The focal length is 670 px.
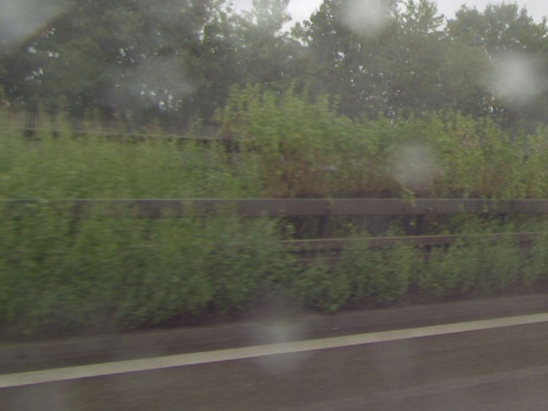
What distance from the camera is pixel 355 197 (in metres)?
7.62

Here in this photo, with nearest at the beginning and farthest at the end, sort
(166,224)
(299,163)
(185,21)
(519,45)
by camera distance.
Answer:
(166,224) < (299,163) < (185,21) < (519,45)

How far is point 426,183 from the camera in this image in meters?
8.42

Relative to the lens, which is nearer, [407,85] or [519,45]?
[407,85]

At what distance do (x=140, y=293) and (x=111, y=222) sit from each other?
2.18ft

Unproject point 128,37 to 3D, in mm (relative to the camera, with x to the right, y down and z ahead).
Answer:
(-6400, -7284, 31422)

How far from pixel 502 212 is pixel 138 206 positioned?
456cm

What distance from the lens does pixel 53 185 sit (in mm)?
6796

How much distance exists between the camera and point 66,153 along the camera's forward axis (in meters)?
7.44

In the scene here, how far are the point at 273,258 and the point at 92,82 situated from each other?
21895 mm

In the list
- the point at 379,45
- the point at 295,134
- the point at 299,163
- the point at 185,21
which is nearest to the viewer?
the point at 295,134

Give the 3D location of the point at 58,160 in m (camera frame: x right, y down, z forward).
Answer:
(-2.21, -0.46, 7.53)

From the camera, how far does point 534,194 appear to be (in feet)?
27.3

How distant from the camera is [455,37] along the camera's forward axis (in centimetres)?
3230

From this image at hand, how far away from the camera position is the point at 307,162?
762cm

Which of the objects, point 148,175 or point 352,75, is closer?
point 148,175

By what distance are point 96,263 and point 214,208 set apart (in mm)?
1177

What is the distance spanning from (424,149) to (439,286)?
1.67 meters

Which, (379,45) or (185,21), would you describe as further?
(379,45)

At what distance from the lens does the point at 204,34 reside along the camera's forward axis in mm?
28142

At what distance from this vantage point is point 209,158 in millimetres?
8686

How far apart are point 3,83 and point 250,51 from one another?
32.2 feet

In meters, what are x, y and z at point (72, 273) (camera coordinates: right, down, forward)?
(-1.69, 0.56, 6.17)
